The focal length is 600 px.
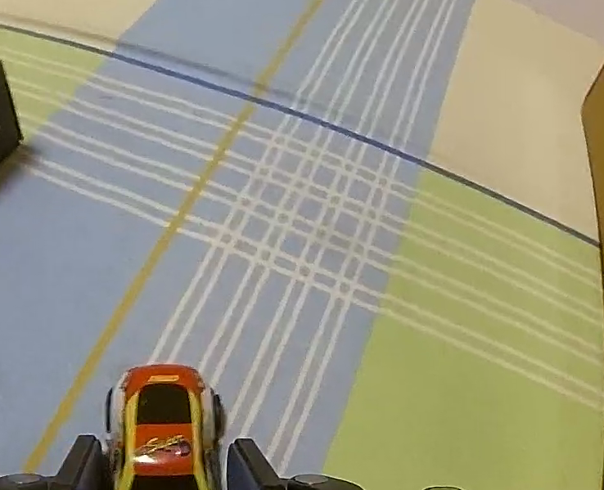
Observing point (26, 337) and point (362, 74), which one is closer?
point (26, 337)

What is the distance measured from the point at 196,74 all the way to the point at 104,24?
57 millimetres

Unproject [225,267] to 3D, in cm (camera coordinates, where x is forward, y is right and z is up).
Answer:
(20.3, -2.5, -0.7)

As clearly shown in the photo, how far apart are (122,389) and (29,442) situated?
4.4 cm

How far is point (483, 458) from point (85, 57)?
0.226m

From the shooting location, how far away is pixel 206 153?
23.1 centimetres

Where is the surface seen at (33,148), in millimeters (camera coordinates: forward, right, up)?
(219, -101, 39)

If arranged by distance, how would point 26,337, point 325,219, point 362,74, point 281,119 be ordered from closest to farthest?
1. point 26,337
2. point 325,219
3. point 281,119
4. point 362,74

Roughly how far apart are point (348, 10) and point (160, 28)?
0.098 metres

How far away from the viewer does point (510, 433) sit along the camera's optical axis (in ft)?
0.620

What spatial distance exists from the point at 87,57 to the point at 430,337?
0.607ft

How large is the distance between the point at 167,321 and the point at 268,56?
0.141m

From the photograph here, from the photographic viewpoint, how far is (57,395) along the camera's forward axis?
0.166m

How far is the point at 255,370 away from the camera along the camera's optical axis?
0.603ft

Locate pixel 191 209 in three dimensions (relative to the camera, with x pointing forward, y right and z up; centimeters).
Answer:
(21.5, -3.9, 1.3)

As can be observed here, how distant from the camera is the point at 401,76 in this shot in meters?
0.280

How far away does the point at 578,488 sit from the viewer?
182mm

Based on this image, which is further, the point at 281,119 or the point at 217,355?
the point at 281,119

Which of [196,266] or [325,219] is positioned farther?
[325,219]

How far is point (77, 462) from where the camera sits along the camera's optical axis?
0.109m

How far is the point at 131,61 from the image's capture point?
255 millimetres

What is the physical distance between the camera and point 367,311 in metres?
0.204

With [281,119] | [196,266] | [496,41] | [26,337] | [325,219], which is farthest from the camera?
[496,41]
